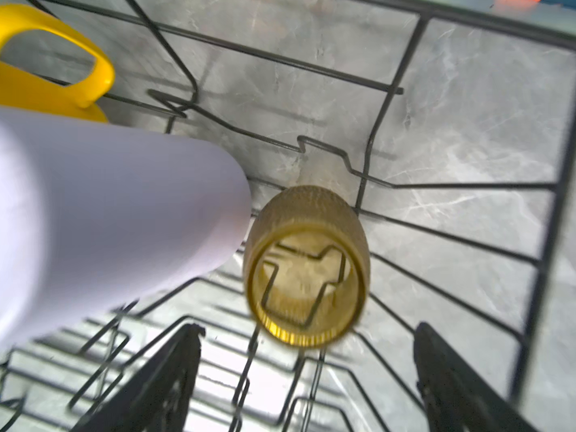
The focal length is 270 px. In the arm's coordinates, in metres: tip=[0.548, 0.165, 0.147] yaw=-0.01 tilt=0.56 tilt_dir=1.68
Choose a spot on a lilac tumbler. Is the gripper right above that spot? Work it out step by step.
Lilac tumbler: pixel (43, 220)
Spot straight below the gripper: (302, 315)
Gap right in the image ~ -0.054 m
Gap up in the image ~ 0.038 m
Image right, in the arm's axes = (cos(yaw), sin(yaw)) = (cos(-0.01), sin(-0.01)) = (1.000, -0.010)
Image up, in the arm's axes = (-sin(yaw), cos(yaw)) = (0.010, 1.000)
Move = gap right * image right + gap up * image up = -0.054 * (1.000, -0.010) + 0.038 * (0.010, 1.000) = (-0.054, 0.039) m
New position = tip + move = (0.548, 0.165) + (-0.054, 0.039) = (0.494, 0.204) m
Length of the move = sqrt((-0.054)**2 + 0.039**2) = 0.067 m
Lined up (within 0.02 m)? 0.067 >= 0.02, so no
